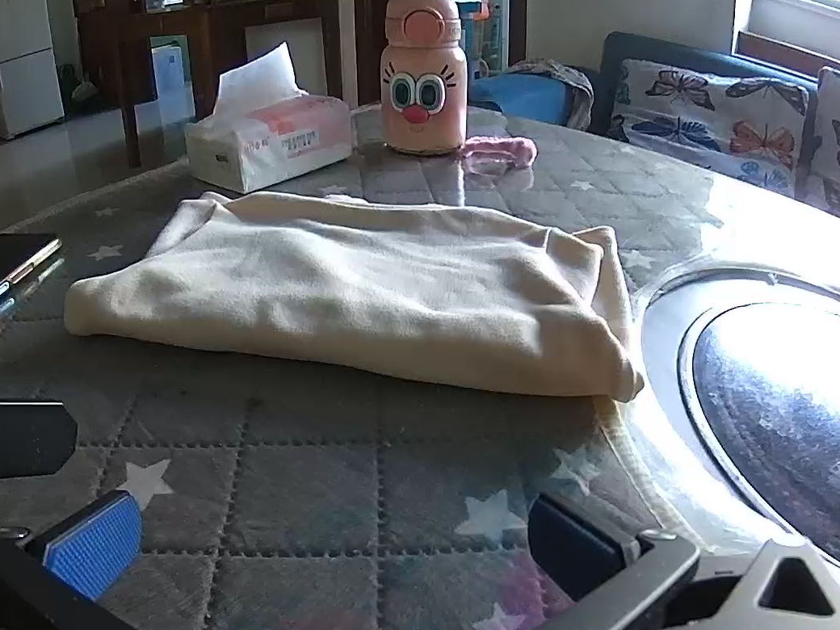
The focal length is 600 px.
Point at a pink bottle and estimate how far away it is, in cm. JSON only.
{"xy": [425, 67], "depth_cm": 48.4}
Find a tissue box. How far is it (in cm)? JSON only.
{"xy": [250, 151], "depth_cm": 44.7}
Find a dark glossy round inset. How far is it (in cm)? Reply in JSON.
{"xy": [838, 421], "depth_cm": 21.9}
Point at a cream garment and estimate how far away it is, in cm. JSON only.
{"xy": [434, 293], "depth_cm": 28.4}
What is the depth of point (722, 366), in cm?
26.2
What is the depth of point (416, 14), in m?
0.460
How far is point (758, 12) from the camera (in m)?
1.664
